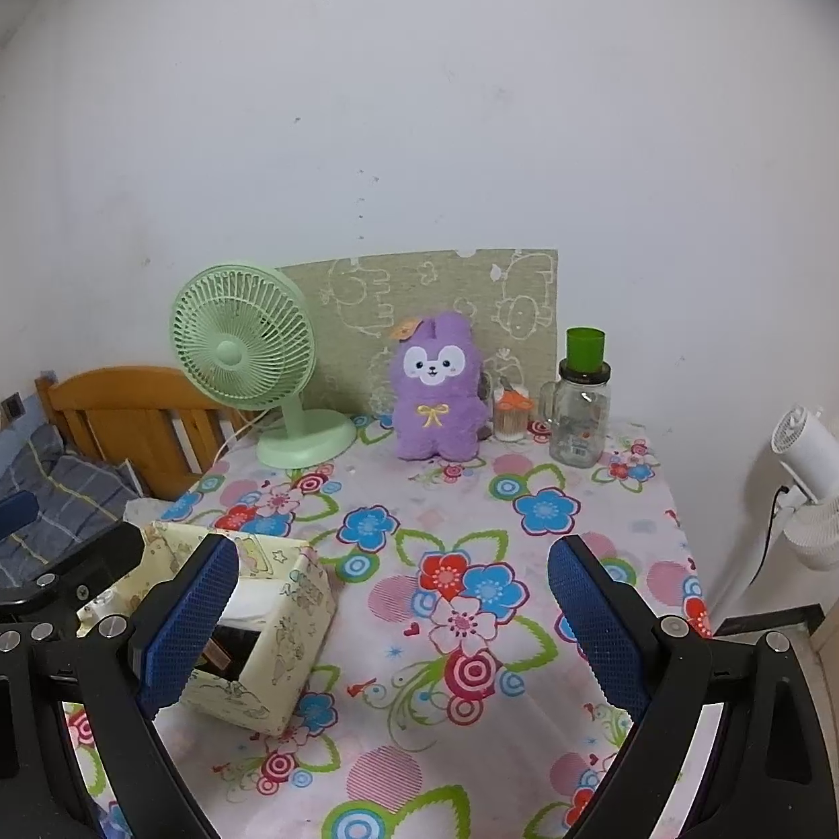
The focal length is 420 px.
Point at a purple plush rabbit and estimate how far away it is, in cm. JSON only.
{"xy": [437, 415], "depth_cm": 57.9}
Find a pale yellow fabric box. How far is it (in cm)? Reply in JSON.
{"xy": [262, 698], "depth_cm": 24.0}
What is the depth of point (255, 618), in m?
0.304
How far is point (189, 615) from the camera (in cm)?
8.1
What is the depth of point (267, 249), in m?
0.661
